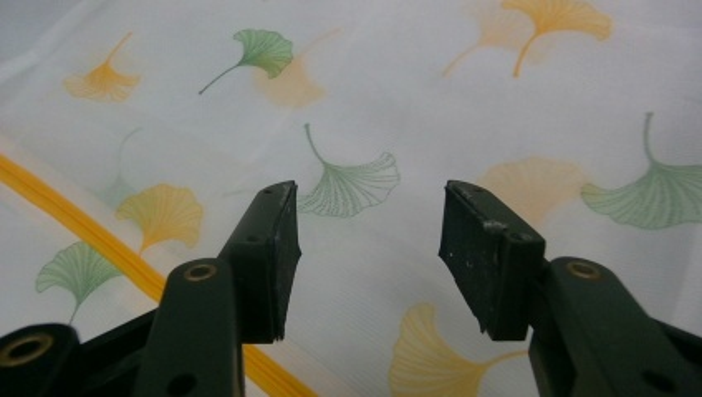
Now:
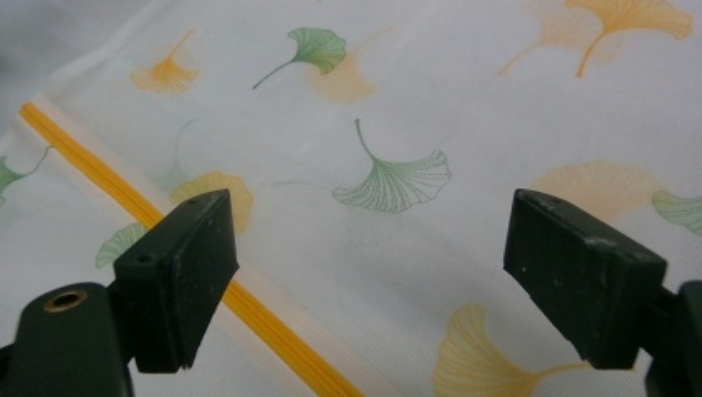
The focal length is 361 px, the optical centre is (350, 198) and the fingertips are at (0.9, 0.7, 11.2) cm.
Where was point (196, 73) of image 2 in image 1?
[137, 79]
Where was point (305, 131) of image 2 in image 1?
[254, 137]
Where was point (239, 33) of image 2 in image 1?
[181, 36]
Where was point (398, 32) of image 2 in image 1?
[344, 33]
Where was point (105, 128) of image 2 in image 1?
[37, 141]
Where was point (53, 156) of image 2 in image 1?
out of view
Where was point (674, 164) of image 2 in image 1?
[599, 158]
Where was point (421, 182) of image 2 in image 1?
[371, 185]
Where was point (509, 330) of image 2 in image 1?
[456, 325]
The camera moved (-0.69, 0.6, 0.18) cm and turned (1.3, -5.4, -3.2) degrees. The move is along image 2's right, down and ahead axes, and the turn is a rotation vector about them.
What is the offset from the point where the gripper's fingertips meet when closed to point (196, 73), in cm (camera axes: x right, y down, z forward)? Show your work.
In image 1: (137, 79)
Lens distortion: small
Corrected for the turn = (137, 79) rotated by (-1.3, 5.4, 3.2) degrees = (188, 83)
Parallax in y = 83 - 73 = 10 px
Pixels from centre = 83 - 198 = -115 px
Depth = (focal length * move down - pixels from centre * move ahead) / parallax = (361 * 0.6 - (-115) * 0.18) / 10 = (216.6 - (-20.7)) / 10 = 237.3 / 10 = 23.7 cm
Right of the camera = (x - centre x) * depth / focal length = (196 - 350) * 23.7 / 361 = -10.1 cm
Down from the camera = (y - centre y) * depth / focal length = (73 - 198) * 23.7 / 361 = -8.2 cm
Offset = (right, down, depth) - fingertips = (-10.1, -8.2, 23.7) - (0.9, 0.7, 11.2) = (-11.0, -8.9, 12.5) cm
Would the fingertips close on that exact spot? no
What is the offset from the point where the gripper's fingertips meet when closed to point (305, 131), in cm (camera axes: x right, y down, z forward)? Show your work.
In image 1: (254, 137)
Lens distortion: small
Corrected for the turn = (254, 137) rotated by (-1.3, 5.4, 3.2) degrees = (293, 142)
Parallax in x = 293 - 305 = -12 px
Pixels from centre = 293 - 350 = -57 px
Depth = (focal length * move right - pixels from centre * move ahead) / parallax = (361 * (-0.69) - (-57) * 0.18) / (-12) = (-249.09 - (-10.26)) / (-12) = -238.83 / (-12) = 19.9 cm
Right of the camera = (x - centre x) * depth / focal length = (305 - 350) * 19.9 / 361 = -2.5 cm
Down from the camera = (y - centre y) * depth / focal length = (131 - 198) * 19.9 / 361 = -3.7 cm
Offset = (right, down, depth) - fingertips = (-2.5, -3.7, 19.9) - (0.9, 0.7, 11.2) = (-3.4, -4.4, 8.7) cm
Would the fingertips close on that exact spot? no
